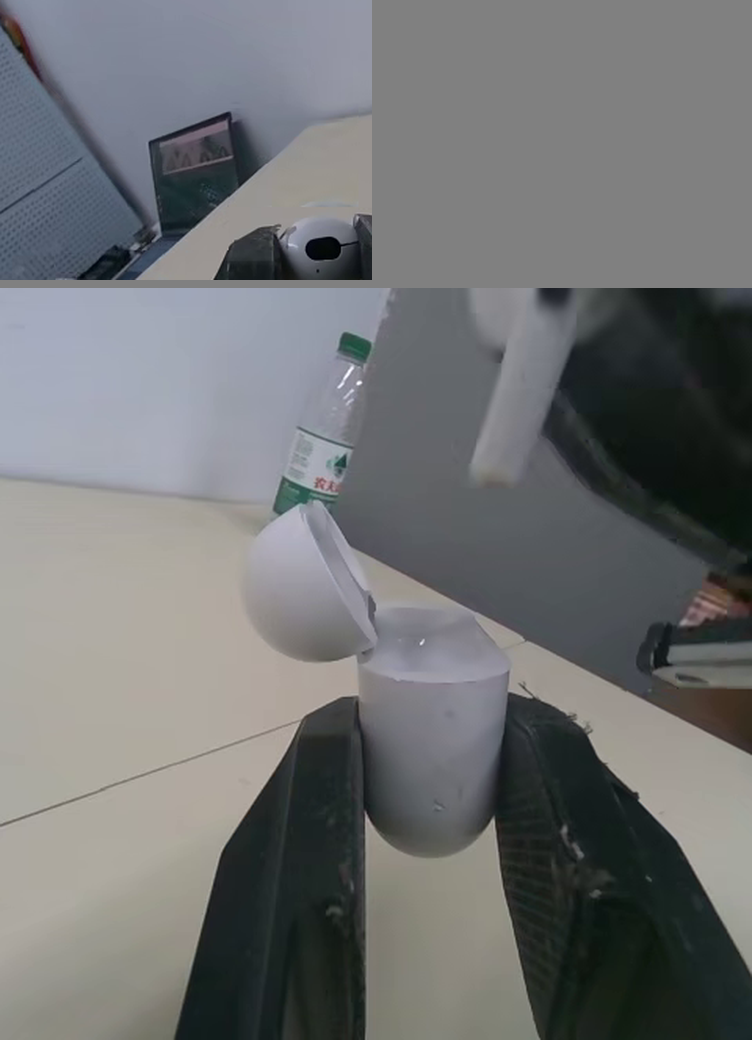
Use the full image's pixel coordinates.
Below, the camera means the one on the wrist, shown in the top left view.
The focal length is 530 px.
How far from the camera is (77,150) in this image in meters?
1.46

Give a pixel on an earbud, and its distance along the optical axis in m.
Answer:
[319, 255], 0.093 m

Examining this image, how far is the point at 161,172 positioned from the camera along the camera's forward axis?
3.768 feet

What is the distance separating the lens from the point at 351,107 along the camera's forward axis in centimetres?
76.2

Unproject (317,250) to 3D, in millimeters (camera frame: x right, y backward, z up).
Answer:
(24, -93, -20)

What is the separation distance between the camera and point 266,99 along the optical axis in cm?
88.0

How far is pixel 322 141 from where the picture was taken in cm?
74.6

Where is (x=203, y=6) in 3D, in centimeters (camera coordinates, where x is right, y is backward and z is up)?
(3.1, -88.4, 21.8)

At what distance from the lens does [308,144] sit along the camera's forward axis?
76.5 cm

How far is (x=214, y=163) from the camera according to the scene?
977 mm

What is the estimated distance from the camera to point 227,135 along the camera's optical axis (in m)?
0.94

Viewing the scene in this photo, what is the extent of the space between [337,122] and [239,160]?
0.738 feet
